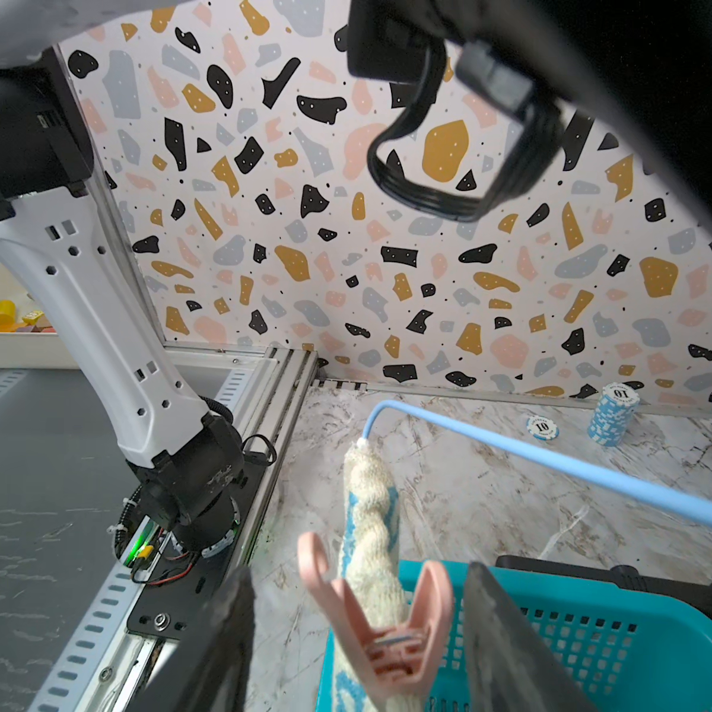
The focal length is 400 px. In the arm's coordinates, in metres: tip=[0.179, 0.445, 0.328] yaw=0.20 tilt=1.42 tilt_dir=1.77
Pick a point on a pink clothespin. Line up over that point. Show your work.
Pink clothespin: pixel (393, 656)
Spot straight below the gripper: (361, 609)
Offset right in the picture ≈ 0.009 m
Offset up in the picture ≈ -0.005 m
Picture right, in the arm's axes = (cos(yaw), sin(yaw)) = (cos(0.20), sin(0.20)) = (0.980, 0.199)
Picture up, in the arm's axes = (-sin(yaw), cos(yaw)) = (-0.199, 0.980)
Move = offset right × picture right + offset up × picture up = 0.009 × (0.980, 0.199) + (-0.005) × (-0.199, 0.980) = (0.010, -0.003) m
Goal = tip + move = (0.179, 0.445) + (0.010, -0.003) = (0.189, 0.442) m
Distance to move = √(0.010² + (-0.003)²) = 0.010 m
Lined up before moving (within 0.02 m)? 0.010 < 0.02, so yes
